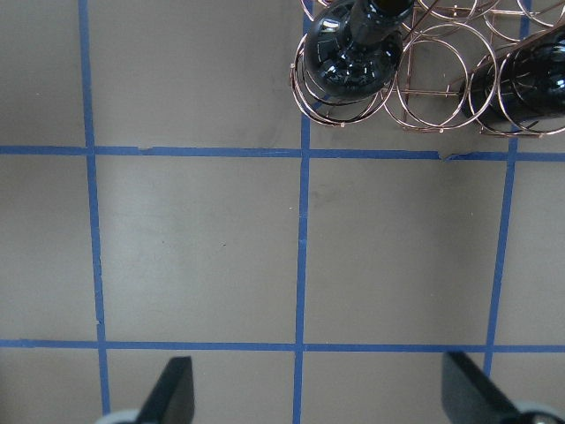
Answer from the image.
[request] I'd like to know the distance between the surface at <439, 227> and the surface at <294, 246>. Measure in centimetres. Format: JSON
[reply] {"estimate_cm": 17.2}
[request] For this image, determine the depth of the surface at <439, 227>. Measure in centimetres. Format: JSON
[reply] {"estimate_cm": 48.0}
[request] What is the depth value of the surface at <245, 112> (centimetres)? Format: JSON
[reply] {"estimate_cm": 45.6}
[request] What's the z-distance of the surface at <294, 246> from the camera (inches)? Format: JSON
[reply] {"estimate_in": 19.0}
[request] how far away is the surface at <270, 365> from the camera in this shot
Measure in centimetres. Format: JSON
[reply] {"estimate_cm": 51.1}
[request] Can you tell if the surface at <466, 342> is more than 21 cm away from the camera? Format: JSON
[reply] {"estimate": true}
